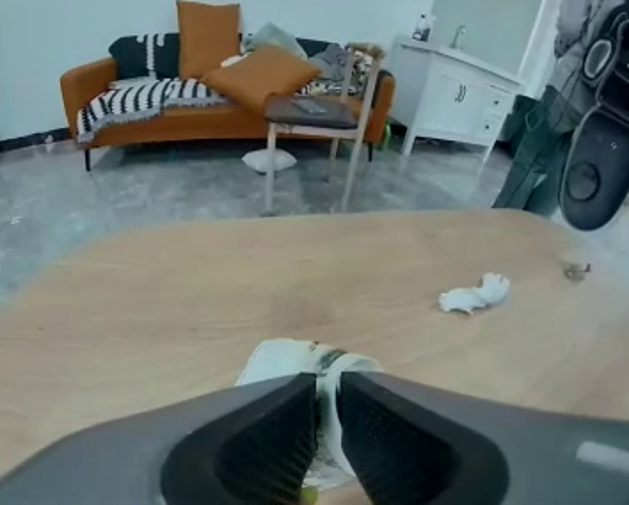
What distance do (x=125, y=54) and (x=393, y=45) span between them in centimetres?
187.9

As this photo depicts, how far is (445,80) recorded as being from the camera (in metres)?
1.523

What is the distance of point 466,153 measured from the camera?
2179mm

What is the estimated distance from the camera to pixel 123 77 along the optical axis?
4.186 ft

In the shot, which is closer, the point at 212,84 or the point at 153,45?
the point at 212,84

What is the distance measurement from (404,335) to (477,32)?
2.913 metres

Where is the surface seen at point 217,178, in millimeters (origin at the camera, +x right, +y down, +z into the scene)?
(-488, -367, 1282)

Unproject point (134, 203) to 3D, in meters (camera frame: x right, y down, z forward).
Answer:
(-0.804, -0.210, 1.065)

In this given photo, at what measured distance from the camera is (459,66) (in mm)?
1458

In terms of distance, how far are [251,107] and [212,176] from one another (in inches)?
16.00

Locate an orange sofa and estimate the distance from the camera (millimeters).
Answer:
(185, 125), 1159 millimeters

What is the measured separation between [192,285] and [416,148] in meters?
2.190

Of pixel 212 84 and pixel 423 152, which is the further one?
pixel 423 152

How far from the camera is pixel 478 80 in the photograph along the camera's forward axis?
1562 mm

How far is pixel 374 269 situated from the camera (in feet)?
1.010

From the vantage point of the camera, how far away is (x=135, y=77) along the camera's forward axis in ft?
4.282

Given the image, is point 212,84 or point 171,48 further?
point 171,48

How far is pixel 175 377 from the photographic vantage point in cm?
19.3
